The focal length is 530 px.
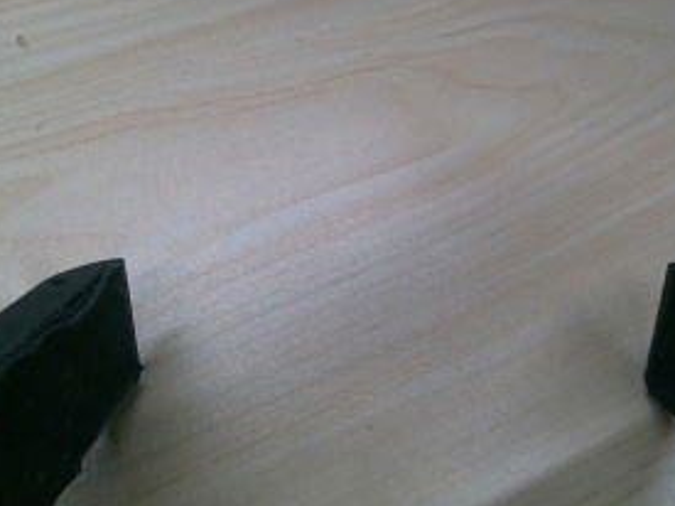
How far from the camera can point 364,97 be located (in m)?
0.127

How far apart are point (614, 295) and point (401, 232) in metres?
0.044

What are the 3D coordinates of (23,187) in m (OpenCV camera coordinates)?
(-0.069, -0.014, 0.117)

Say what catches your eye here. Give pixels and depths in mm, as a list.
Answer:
- table (339, 146): 120 mm

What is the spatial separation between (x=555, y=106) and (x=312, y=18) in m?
0.065

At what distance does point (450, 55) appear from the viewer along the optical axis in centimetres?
13.2

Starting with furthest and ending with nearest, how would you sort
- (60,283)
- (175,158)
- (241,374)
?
(175,158)
(241,374)
(60,283)

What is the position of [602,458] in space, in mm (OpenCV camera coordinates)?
(46, 35, 91)

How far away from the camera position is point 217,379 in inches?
3.89

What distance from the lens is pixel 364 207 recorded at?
113 mm

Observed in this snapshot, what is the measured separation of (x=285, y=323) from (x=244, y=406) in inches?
0.67

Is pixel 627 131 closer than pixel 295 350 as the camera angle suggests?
No

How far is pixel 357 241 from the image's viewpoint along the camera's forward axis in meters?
0.110

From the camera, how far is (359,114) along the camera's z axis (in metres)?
0.124

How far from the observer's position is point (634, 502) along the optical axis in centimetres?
8.8

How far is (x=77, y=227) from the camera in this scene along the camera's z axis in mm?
113

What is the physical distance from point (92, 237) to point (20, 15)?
0.240 feet

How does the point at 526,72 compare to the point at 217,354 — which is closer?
the point at 217,354
